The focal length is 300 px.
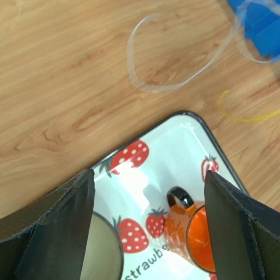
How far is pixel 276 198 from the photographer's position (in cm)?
51.1

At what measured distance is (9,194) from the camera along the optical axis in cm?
38.4

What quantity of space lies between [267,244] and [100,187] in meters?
0.362

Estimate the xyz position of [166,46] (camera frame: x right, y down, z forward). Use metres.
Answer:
(0.045, -0.154, 0.488)

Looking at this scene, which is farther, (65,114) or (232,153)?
(232,153)

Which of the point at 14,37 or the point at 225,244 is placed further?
the point at 14,37

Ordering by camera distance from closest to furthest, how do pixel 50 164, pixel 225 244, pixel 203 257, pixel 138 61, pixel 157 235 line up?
1. pixel 225 244
2. pixel 203 257
3. pixel 50 164
4. pixel 157 235
5. pixel 138 61

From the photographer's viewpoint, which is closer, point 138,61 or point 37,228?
point 37,228

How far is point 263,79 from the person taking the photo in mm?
542

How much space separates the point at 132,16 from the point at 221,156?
0.265m

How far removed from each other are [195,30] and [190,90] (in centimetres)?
11.0

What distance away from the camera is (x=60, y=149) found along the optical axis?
16.21 inches

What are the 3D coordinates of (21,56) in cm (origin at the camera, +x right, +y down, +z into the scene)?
(-16.4, -11.5, 41.4)

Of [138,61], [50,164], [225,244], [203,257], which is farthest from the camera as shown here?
[138,61]

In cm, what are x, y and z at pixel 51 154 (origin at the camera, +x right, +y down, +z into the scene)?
(-11.9, 2.0, 40.7)

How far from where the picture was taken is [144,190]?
1.434ft

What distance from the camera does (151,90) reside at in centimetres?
46.7

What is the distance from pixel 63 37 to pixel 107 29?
0.068 metres

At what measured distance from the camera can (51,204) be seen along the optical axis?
0.099 meters

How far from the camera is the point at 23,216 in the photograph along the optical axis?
0.089m

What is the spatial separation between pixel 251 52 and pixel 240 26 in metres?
0.053

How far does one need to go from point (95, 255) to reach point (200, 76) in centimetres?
32.3

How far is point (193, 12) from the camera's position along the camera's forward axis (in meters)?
0.514
